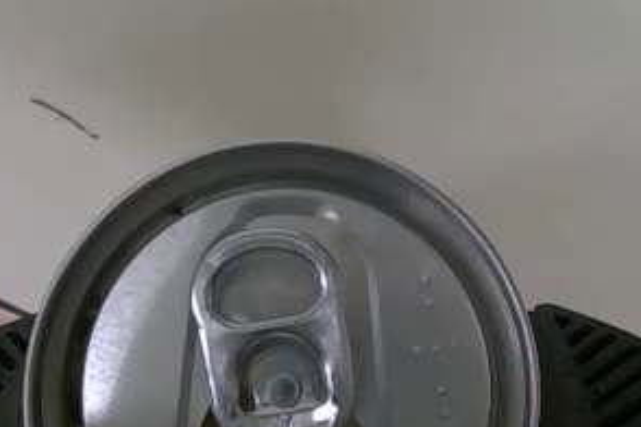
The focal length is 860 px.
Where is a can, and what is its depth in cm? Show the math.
Position in the image: (284, 364)
Opposite edges: (27, 398), (537, 398)
Span in the image = 537 - 27 = 510 px
Actual span: about 5.3 cm
Depth = focal length * actual span / span in the image = 860 * 5.3 / 510 = 8.9 cm
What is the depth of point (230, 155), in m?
0.094
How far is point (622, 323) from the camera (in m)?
0.249
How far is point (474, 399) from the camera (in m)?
0.092
